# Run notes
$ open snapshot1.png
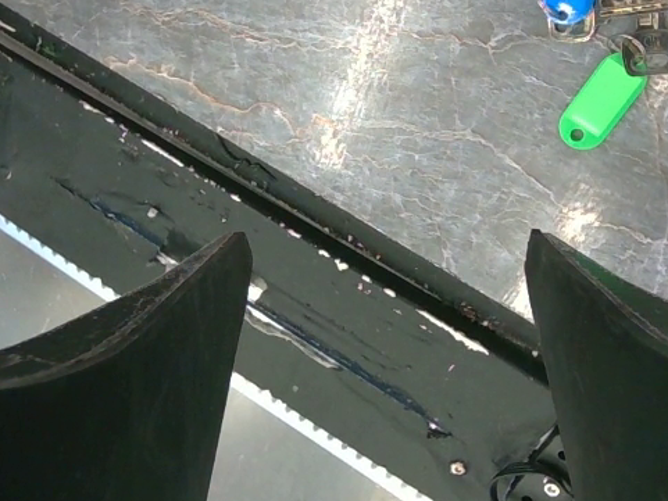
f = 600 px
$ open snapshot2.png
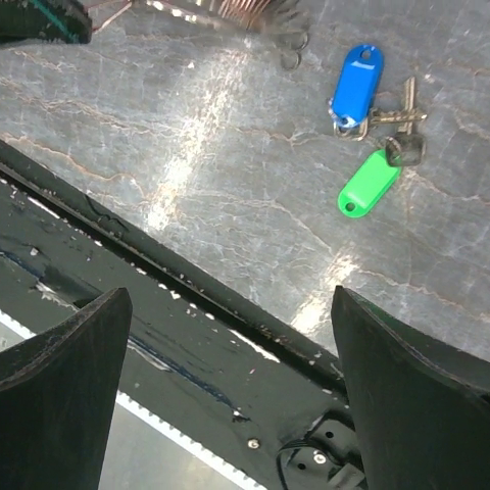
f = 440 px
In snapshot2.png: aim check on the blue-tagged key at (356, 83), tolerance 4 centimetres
no
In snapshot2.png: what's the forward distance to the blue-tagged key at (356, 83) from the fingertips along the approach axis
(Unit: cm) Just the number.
16.0
